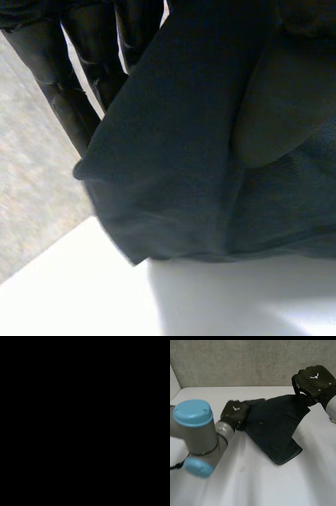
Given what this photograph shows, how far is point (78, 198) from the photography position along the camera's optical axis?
0.625 meters

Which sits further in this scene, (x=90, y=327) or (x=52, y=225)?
(x=52, y=225)

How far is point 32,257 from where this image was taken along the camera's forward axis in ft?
1.934

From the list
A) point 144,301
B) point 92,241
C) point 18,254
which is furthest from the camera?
point 18,254

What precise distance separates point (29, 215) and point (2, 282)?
13.5cm

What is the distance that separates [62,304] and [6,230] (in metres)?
0.272

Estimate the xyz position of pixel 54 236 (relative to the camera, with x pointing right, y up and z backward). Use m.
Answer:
(-0.235, -0.142, -0.607)

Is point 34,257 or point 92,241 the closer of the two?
point 92,241

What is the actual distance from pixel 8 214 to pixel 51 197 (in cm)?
8.2

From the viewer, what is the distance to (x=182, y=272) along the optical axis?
295mm

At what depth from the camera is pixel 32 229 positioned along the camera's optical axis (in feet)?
1.924

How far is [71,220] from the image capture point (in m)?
0.620

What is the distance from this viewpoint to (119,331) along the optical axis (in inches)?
10.55

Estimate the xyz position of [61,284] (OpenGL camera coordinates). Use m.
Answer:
(-0.153, -0.168, -0.420)

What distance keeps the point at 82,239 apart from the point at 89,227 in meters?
0.040

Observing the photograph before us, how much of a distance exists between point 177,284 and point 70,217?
0.399 m

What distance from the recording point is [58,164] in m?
0.604

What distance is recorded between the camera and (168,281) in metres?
0.296

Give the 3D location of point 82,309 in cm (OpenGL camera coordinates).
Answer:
(-9.8, -16.3, -33.2)

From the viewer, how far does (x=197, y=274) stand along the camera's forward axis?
28.2cm

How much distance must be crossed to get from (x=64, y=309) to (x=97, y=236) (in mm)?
164

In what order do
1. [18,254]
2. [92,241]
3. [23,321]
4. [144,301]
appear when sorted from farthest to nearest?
[18,254] → [92,241] → [23,321] → [144,301]
